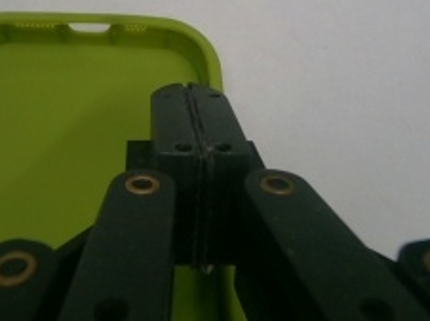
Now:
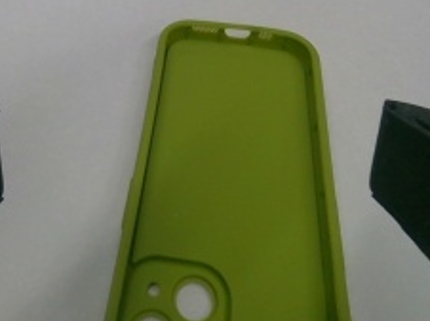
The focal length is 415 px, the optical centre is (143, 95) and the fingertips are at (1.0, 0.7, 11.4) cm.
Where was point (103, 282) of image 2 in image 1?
out of view
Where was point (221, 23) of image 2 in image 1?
[60, 15]
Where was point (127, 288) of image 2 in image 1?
out of view
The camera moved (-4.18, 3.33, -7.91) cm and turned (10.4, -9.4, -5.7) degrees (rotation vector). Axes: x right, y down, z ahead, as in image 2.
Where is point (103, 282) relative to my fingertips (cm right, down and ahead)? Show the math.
In image 1: out of view, so can't triangulate
Depth by eye ~ 14.5 cm
Right of the camera = (x - centre x) * depth / focal length = (103 - 143) * 14.5 / 415 = -1.4 cm
Down from the camera = (y - centre y) * depth / focal length = (282 - 95) * 14.5 / 415 = 6.5 cm
From the fingertips = (right, down, depth) - fingertips = (-1.4, 6.5, 14.5) - (1.0, 0.7, 11.4) = (-2.4, 5.8, 3.1) cm
If I closed now, would that point be between the fingertips? no
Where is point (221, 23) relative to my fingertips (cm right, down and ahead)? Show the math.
In image 1: (60, 15)
Lens distortion: small
Without the rotation = (60, 15) rotated by (-10.4, 9.4, 5.7) degrees = (134, 88)
Shift in x = 134 - 221 = -87 px
Pixels from centre = 134 - 143 = -9 px
Depth = (focal length * move right - pixels from centre * move ahead) / shift = (415 * (-4.18) - (-9) * (-7.91)) / (-87) = (-1734.7 - 71.19) / (-87) = -1805.89 / (-87) = 20.8 cm
Right of the camera = (x - centre x) * depth / focal length = (221 - 143) * 20.8 / 415 = 3.9 cm
Down from the camera = (y - centre y) * depth / focal length = (23 - 95) * 20.8 / 415 = -3.6 cm
From the fingertips = (right, down, depth) - fingertips = (3.9, -3.6, 20.8) - (1.0, 0.7, 11.4) = (2.9, -4.3, 9.4) cm
If I closed now, would that point be between the fingertips? no
